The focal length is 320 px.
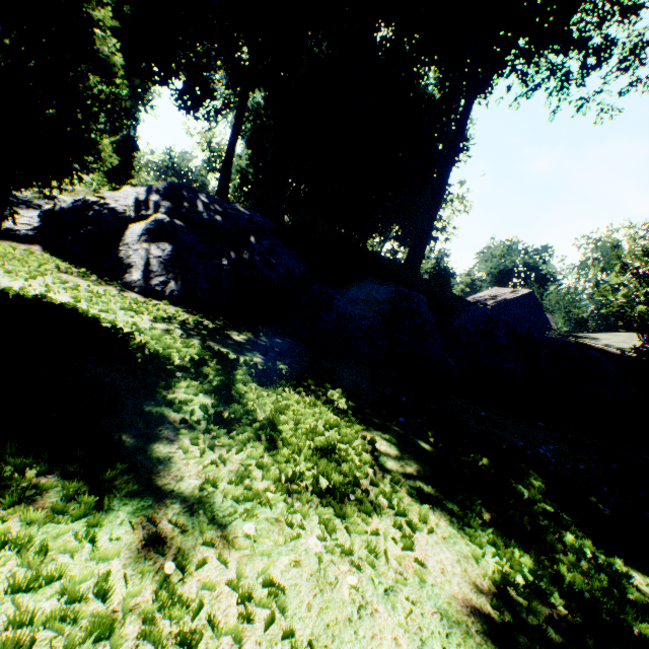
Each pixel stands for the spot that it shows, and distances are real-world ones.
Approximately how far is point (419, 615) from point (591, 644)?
1137 millimetres

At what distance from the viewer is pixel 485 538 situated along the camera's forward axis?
272 cm

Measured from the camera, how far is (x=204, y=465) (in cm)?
241

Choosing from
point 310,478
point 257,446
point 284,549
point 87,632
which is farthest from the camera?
point 257,446

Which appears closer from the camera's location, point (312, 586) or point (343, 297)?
point (312, 586)

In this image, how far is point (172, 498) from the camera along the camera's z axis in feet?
6.70

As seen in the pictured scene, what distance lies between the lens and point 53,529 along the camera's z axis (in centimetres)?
159

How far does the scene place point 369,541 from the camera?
2230mm

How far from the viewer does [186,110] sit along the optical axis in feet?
78.7

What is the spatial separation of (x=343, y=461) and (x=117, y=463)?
189 centimetres

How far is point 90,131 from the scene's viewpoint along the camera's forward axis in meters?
4.79

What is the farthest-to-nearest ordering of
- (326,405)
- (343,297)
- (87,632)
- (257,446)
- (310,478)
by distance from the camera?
(343,297) > (326,405) > (257,446) > (310,478) > (87,632)

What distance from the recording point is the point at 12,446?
1948mm

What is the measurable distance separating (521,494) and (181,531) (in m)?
3.65

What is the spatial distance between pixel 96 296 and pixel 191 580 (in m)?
5.70

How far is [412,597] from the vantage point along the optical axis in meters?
1.86

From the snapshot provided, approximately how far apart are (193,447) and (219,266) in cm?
654

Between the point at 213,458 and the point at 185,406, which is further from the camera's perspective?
the point at 185,406

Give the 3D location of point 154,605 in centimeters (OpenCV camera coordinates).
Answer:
(-70, 116, 134)

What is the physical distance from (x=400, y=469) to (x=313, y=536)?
1563 mm

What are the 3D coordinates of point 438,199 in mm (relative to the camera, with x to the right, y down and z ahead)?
(4963, -5448, 14117)

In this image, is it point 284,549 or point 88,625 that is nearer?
point 88,625

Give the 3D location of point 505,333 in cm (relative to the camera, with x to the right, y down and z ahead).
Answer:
(675, 32, 1210)
